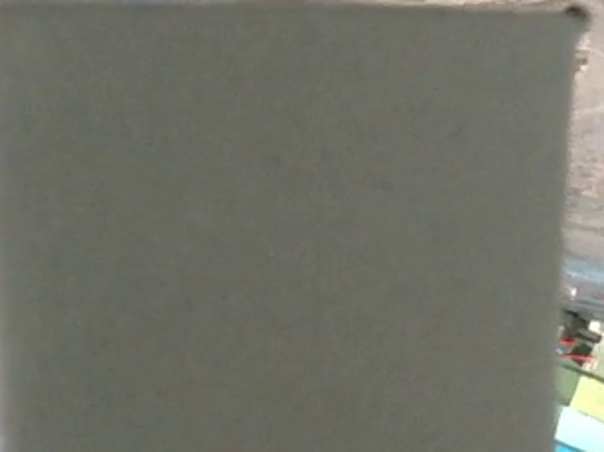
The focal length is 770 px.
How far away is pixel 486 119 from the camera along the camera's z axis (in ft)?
0.155

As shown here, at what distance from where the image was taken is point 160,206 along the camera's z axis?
0.154 feet

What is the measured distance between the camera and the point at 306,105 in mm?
47

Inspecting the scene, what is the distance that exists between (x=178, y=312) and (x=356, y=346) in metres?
0.011

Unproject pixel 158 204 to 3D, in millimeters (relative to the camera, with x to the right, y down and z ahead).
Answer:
(-9, -1, 47)

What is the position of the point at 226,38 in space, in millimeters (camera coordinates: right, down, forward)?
(-5, -11, 46)

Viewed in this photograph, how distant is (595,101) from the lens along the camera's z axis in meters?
0.152

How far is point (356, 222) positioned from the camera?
0.048 meters

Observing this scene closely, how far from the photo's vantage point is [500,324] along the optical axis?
4.9cm

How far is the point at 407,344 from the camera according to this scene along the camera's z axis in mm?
49

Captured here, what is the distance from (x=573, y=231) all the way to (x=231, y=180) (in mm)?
239

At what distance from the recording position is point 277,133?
47mm

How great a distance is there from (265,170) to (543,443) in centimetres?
2.5

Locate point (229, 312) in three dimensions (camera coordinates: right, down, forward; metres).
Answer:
(-0.004, 0.005, 0.048)

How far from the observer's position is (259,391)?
0.049m

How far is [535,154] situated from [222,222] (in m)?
0.020

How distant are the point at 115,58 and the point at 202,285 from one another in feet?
0.048
